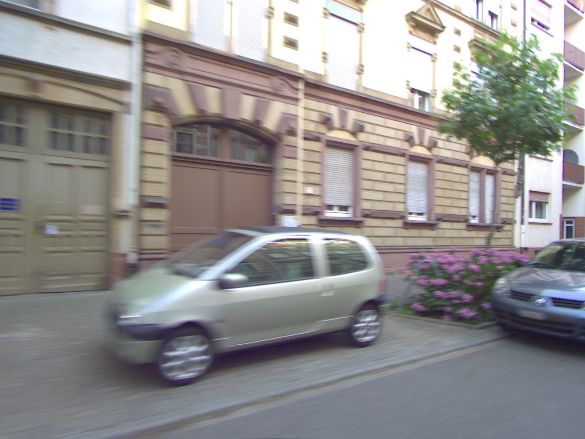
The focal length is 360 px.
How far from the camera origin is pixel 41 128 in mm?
6483

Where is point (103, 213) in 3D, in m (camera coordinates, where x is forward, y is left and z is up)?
(7.07, 3.80, 0.11)

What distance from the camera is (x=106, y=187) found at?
707 cm

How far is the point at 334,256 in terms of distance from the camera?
4.77 m

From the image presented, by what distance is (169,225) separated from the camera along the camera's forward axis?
25.6ft

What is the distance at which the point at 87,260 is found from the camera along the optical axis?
22.7ft

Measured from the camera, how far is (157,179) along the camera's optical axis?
732 centimetres

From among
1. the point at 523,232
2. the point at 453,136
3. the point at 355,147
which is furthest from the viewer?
the point at 523,232

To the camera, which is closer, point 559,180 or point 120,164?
point 120,164

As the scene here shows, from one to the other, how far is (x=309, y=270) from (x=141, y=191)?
451 cm

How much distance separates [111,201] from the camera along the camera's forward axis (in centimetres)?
696

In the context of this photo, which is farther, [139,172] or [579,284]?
[139,172]

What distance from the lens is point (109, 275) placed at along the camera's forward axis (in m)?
6.91

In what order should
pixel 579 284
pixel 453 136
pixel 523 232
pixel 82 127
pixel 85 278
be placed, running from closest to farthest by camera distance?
pixel 579 284 < pixel 85 278 < pixel 453 136 < pixel 82 127 < pixel 523 232

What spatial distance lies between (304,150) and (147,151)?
13.1 ft

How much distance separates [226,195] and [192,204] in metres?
0.86

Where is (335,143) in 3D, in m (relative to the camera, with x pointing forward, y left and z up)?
(10.21, -1.18, 2.04)

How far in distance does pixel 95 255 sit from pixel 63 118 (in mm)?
3108

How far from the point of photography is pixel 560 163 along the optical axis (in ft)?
58.0

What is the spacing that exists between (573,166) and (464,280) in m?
16.6

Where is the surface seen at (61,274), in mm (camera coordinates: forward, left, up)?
(6665, 4386, -1001)

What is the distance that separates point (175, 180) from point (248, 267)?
12.3ft

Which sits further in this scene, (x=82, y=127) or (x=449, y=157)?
(x=449, y=157)
